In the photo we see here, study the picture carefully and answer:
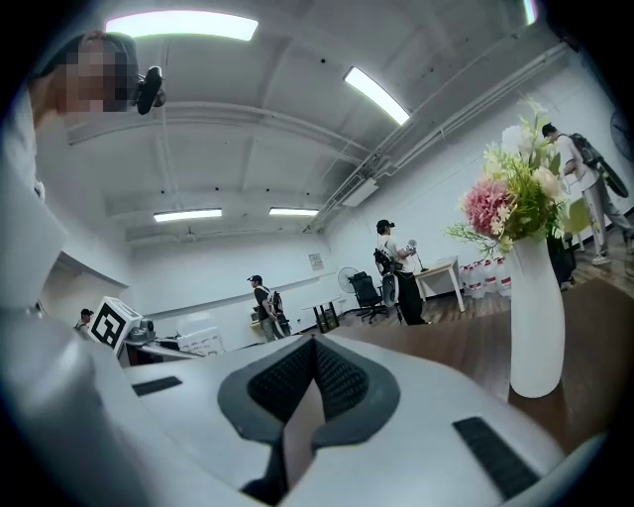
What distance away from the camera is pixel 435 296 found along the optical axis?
2.471 meters

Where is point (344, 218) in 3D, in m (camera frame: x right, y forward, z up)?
(0.781, 4.212, 1.159)

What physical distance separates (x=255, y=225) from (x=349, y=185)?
2436 millimetres

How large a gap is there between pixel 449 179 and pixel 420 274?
5.926 feet

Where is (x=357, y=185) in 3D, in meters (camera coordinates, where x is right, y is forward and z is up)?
(0.833, 2.898, 1.522)

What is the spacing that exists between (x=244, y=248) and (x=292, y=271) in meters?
1.415

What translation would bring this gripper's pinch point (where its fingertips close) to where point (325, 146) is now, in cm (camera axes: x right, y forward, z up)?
(14.8, 211.0, 198.0)

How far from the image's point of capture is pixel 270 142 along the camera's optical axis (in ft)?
6.227

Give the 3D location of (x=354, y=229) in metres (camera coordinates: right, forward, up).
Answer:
(1.006, 3.978, 0.796)

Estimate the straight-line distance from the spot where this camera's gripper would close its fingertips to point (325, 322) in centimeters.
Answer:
359.9

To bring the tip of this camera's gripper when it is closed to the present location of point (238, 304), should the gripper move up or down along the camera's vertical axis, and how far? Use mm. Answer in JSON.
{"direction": "down", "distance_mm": 1005}

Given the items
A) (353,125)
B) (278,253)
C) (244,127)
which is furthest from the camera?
(278,253)

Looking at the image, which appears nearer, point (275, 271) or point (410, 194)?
point (410, 194)

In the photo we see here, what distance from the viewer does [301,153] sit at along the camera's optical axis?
2.395 metres

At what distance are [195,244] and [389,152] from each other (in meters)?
4.805

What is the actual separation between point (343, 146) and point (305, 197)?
4.953ft

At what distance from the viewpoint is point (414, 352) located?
1.177 feet

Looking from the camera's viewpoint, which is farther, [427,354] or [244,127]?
[244,127]

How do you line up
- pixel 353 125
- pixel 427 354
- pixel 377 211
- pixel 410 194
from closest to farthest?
pixel 427 354 < pixel 353 125 < pixel 410 194 < pixel 377 211

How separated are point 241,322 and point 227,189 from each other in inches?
111.67

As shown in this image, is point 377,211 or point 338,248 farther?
point 338,248

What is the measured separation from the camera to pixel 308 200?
11.983 feet

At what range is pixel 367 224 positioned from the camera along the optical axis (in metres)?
3.629

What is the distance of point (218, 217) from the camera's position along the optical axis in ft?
9.668

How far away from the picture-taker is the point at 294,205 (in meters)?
3.488

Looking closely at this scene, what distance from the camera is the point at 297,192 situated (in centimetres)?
337.5

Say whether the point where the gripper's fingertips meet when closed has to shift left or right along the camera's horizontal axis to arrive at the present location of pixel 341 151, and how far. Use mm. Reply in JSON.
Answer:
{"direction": "right", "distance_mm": 453}
